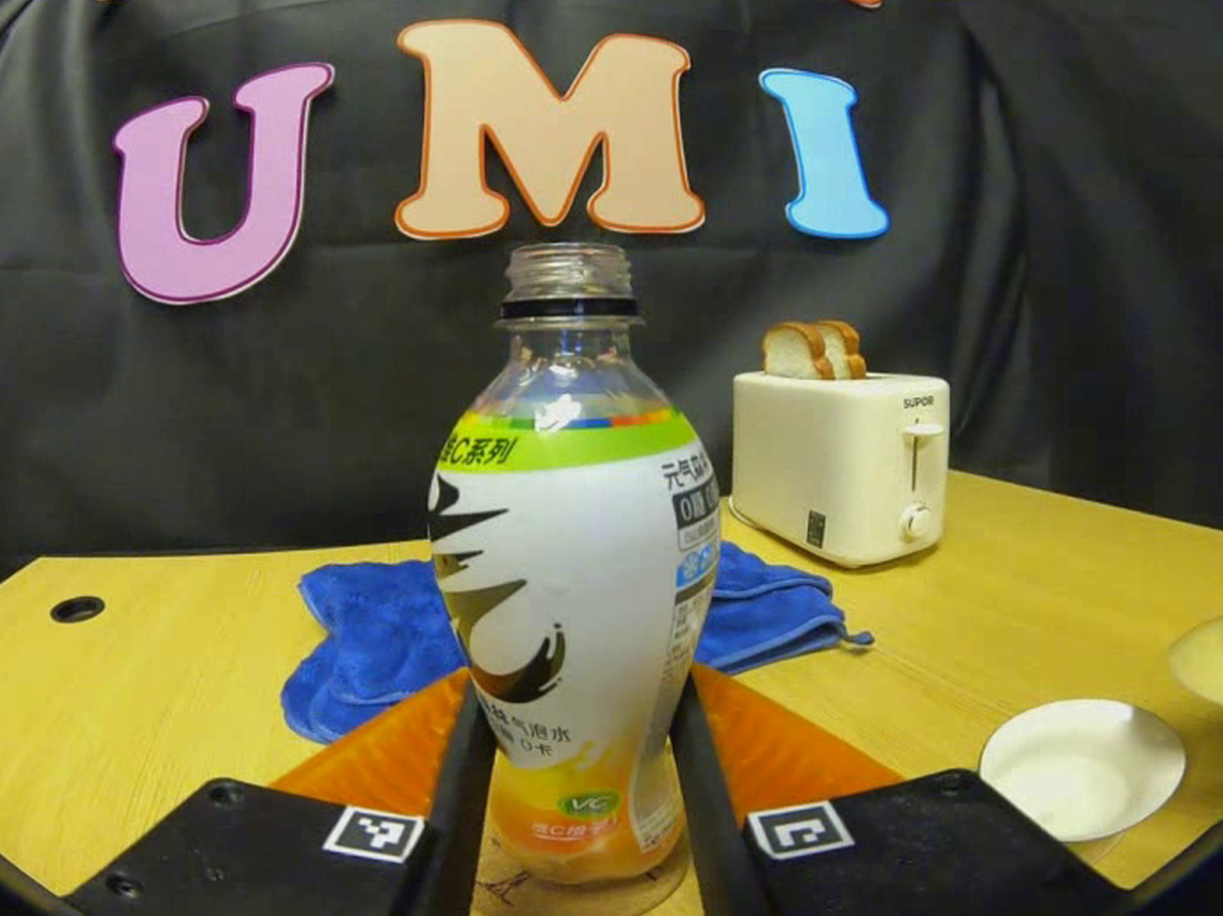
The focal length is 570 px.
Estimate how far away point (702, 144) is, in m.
0.621
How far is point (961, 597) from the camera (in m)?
0.323
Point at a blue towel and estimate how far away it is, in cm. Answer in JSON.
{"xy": [384, 655], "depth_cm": 26.8}
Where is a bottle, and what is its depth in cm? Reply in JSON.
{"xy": [574, 490], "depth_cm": 9.0}
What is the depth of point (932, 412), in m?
0.383
